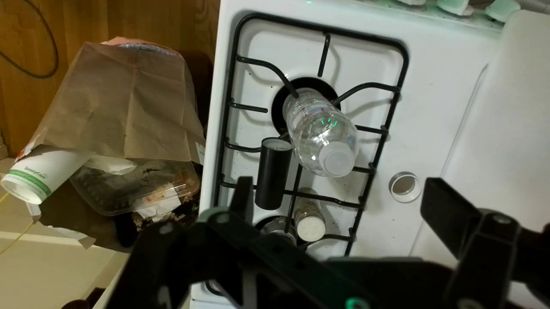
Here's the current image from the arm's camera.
Operator: How far should the jaws open to grab the black cylinder at <276, 155>?
Robot: About 3.8 centimeters.
Operator: Estimate the real-world distance between the black cylinder at <276, 155> and the stove at <392, 57>.
Robot: Estimated: 20.2 centimeters.
Operator: What's the physical length of the black cylinder at <276, 155>?
Robot: Roughly 9.9 centimeters at its longest.
